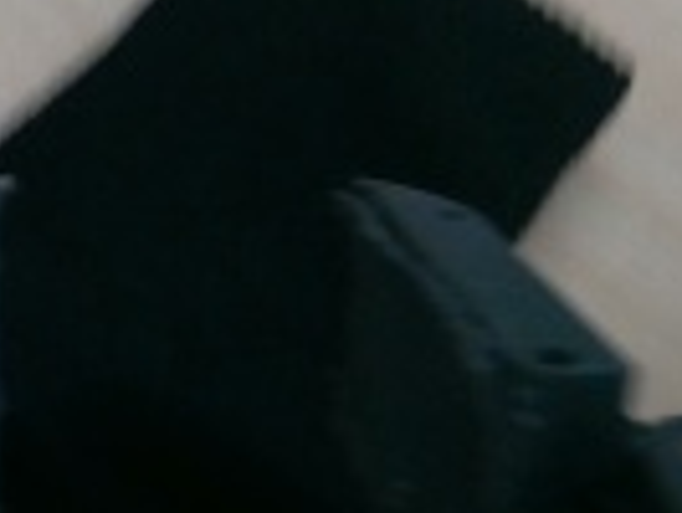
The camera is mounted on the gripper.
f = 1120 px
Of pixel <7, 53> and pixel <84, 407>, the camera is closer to pixel <84, 407>.
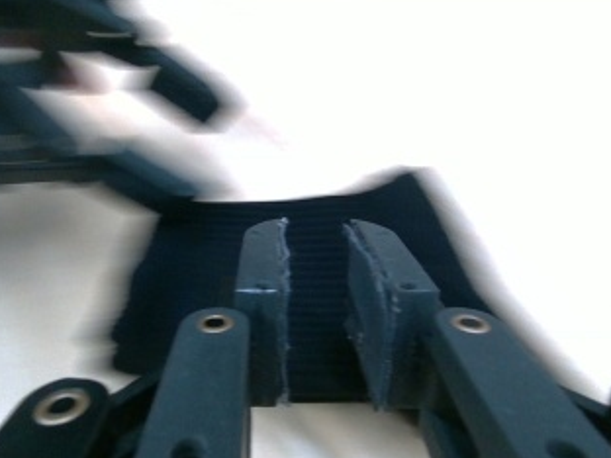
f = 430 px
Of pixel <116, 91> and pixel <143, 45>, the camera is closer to pixel <143, 45>.
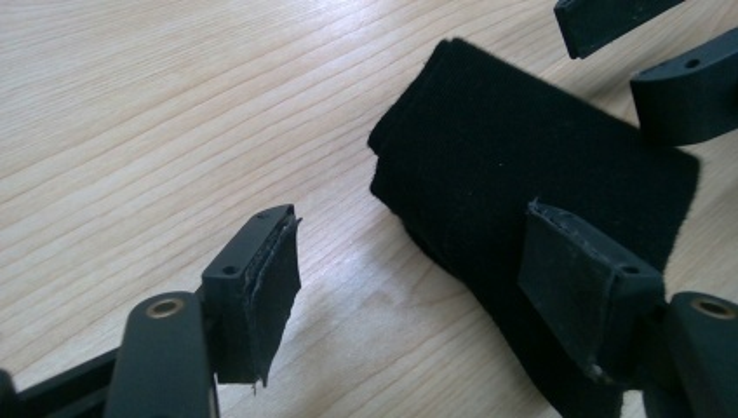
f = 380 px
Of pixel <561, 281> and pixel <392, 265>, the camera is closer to pixel <561, 281>.
